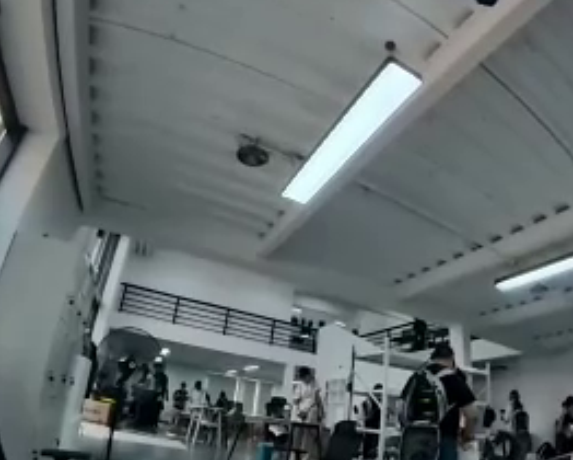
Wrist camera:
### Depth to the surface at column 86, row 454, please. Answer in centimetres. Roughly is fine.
119 cm from the camera.

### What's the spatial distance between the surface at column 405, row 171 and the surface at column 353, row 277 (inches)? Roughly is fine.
Just about 75 in.

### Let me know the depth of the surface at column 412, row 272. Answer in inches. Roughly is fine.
Around 154 in.

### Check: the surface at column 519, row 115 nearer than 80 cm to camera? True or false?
False.

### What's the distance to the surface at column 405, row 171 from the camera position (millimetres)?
The depth is 2538 mm.

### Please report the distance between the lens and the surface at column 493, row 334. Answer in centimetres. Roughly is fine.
Somewhere near 464 cm.

